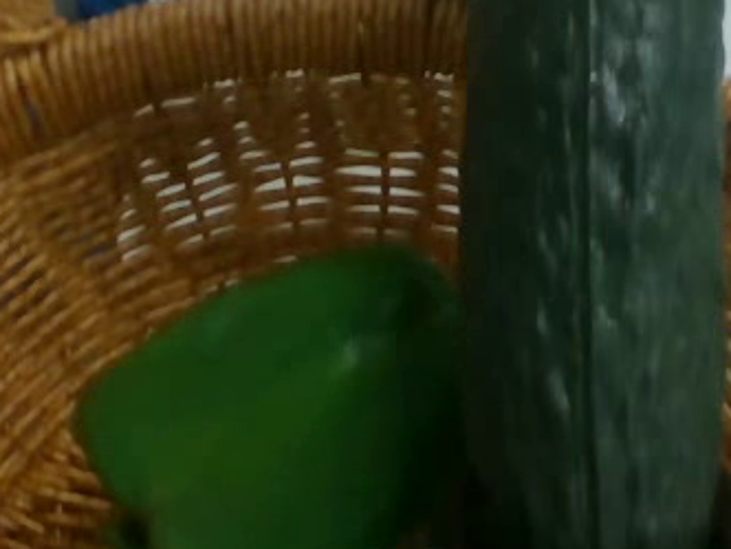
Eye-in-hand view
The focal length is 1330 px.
depth of the green pepper at (271, 428) relative to the cucumber at (602, 210), how much more
(Unit: inches) Answer in JSON. Answer: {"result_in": 3.0}
Find the distance between the point at (668, 113) and the camera. (Unit: inches) Answer in JSON. Answer: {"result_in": 5.9}
The point at (668, 153) — depth? (Unit: inches) Answer in JSON. Answer: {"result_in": 5.9}
